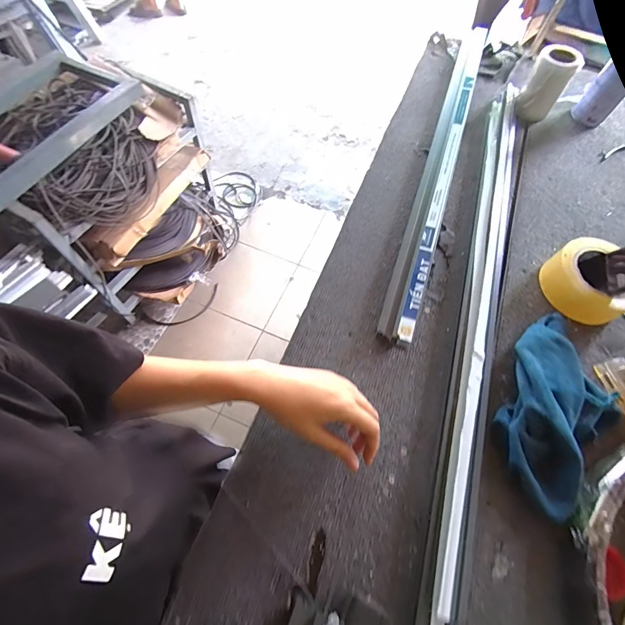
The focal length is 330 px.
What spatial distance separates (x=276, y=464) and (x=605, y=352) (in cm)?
46.7

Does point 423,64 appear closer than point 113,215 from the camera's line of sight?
Yes

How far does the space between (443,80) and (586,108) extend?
28.7 centimetres

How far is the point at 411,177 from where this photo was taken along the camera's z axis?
0.595 meters

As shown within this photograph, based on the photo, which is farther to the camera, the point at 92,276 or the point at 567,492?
the point at 92,276

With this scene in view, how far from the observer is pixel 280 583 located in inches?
13.14

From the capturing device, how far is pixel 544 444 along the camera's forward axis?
376 millimetres

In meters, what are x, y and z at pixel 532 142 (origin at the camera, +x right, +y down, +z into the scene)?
(0.426, -0.329, 0.649)

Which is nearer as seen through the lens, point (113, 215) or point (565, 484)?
point (565, 484)

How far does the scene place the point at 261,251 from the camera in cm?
177.2

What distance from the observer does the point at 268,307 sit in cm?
161.7

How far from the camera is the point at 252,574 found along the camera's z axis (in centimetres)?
33.8

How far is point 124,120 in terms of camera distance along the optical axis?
104.3cm

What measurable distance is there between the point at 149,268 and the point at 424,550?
137.3 cm

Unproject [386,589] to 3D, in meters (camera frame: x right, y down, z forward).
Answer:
(0.075, 0.281, 0.339)

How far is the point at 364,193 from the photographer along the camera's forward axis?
1.904 ft

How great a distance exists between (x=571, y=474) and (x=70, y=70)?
1.478m

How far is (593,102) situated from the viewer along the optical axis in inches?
25.66

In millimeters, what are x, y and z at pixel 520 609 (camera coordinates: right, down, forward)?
(208, 298, 335)

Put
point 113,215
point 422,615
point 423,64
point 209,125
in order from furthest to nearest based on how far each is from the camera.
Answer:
point 209,125, point 113,215, point 423,64, point 422,615

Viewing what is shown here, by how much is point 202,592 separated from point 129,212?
41.12 inches

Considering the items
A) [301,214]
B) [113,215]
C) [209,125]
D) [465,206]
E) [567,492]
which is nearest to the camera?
[567,492]

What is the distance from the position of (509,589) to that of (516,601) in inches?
0.41
